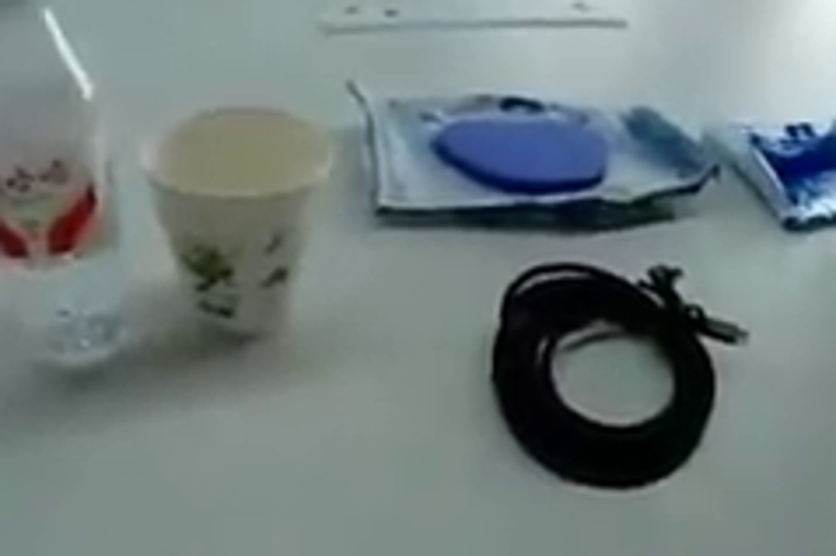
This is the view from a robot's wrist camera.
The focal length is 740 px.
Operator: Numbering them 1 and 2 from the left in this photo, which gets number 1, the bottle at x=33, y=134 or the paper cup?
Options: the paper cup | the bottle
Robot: the bottle
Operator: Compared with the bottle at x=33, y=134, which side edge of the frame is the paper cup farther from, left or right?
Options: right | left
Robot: left
